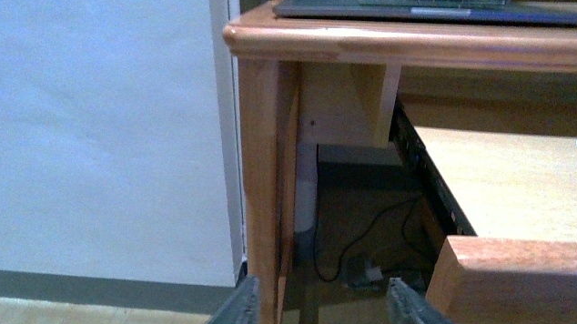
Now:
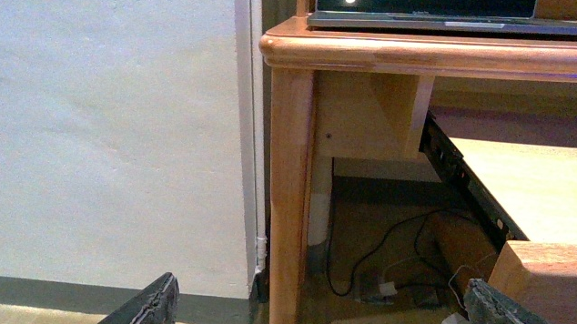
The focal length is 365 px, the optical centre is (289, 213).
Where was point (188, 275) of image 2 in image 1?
[175, 264]
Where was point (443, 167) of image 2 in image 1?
[408, 158]
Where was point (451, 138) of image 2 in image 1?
[418, 129]
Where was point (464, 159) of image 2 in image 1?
[426, 150]
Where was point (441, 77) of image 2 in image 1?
[408, 66]
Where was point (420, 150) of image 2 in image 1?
[390, 140]
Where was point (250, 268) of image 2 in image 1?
[236, 257]
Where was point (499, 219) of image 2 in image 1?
[452, 212]
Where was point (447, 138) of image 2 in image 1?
[412, 129]
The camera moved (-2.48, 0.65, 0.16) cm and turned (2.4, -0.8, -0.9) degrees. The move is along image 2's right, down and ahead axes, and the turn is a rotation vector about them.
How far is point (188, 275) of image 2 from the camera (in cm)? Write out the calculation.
Same point in image 1: (175, 264)
Lens distortion: small
With the camera's turn undone = (175, 264) rotated by (-2.4, 0.8, 0.9) degrees = (179, 278)
Parallax in x = 179 - 188 = -9 px, too small to triangulate
Depth ≈ 88.6 cm
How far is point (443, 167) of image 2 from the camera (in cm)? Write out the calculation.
Same point in image 1: (408, 158)
Lens distortion: small
With the camera's turn undone = (408, 158) rotated by (-2.4, 0.8, 0.9) degrees = (414, 175)
Parallax in x = 414 - 443 = -29 px
Pixels from centre = 414 - 289 = 125 px
Depth = (focal length × move right - pixels from centre × move ahead) / parallax = (365 × (-2.48) - 125 × 0.16) / (-29) = (-905.2 - 20) / (-29) = -925.2 / (-29) = 31.9 cm
